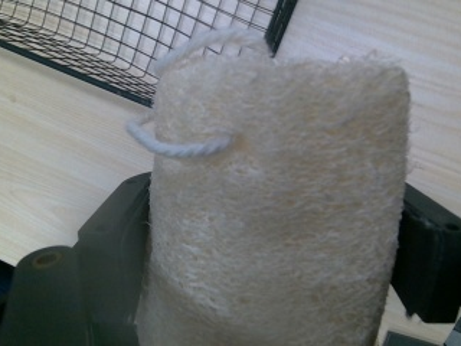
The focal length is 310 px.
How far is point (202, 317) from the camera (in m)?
0.07
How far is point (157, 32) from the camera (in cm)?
23.3
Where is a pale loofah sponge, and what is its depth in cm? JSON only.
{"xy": [275, 211], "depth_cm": 6.1}
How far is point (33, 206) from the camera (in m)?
0.28
